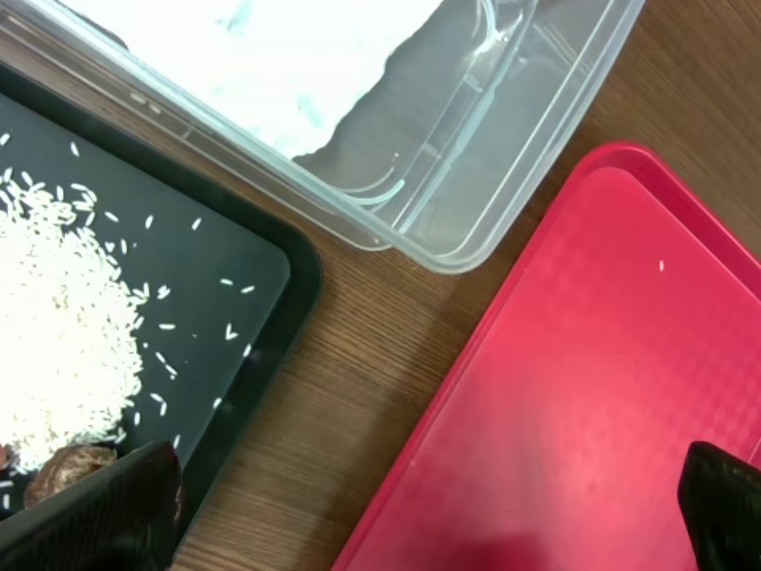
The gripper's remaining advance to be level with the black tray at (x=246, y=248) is 6.7 inches.
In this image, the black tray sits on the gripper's left.
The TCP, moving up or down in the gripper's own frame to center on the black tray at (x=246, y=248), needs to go 1.0 inches down.
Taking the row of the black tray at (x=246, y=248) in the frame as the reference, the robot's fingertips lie below it.
